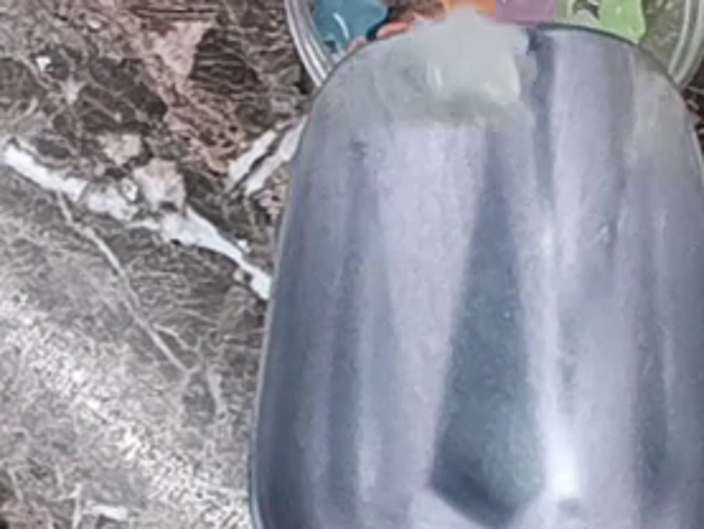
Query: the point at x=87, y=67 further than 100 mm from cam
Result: Yep.
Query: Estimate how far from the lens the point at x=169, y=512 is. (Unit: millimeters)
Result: 213 mm.
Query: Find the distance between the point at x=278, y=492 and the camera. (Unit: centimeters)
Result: 10 cm.
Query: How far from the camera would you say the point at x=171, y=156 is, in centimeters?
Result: 21 cm.
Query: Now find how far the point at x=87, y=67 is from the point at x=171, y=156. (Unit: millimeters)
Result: 33 mm.
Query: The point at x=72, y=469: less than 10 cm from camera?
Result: Nope.
